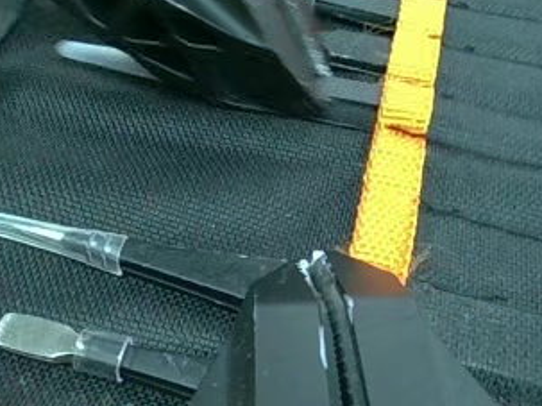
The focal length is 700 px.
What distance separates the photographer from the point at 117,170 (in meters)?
0.130

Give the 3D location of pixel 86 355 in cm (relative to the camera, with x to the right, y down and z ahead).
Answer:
(-2.9, 2.4, 10.7)

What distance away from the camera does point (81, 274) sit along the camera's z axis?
0.382ft

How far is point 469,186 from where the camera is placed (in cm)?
12.9

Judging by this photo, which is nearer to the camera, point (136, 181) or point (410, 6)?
point (136, 181)

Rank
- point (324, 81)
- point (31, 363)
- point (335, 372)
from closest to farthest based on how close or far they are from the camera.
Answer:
point (335, 372)
point (31, 363)
point (324, 81)

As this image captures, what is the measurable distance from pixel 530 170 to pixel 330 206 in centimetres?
3.9

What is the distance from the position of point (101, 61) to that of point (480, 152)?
80mm

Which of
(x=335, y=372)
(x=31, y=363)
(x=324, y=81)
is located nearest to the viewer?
(x=335, y=372)

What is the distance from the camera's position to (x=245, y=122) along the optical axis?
13.9 centimetres

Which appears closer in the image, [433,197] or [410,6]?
[433,197]

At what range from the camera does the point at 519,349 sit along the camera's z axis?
10.8 cm

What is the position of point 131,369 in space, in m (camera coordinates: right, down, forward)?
(-0.022, 0.026, 0.105)

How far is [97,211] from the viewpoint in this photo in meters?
0.124

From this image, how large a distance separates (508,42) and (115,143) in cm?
9.3

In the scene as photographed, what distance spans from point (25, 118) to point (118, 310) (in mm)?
50

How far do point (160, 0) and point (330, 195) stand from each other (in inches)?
1.79

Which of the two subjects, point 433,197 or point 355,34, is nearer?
point 433,197

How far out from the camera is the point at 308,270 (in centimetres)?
8.9

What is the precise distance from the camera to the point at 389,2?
167 mm

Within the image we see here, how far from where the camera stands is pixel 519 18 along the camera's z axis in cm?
16.9

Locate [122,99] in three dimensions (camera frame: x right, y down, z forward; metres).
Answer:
(-0.030, -0.021, 0.141)

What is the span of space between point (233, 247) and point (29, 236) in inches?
1.41
